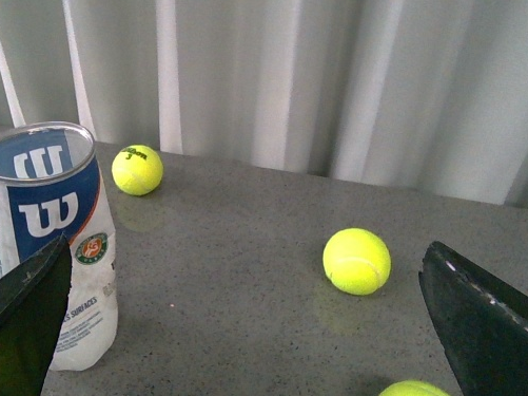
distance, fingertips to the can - 0.176 m
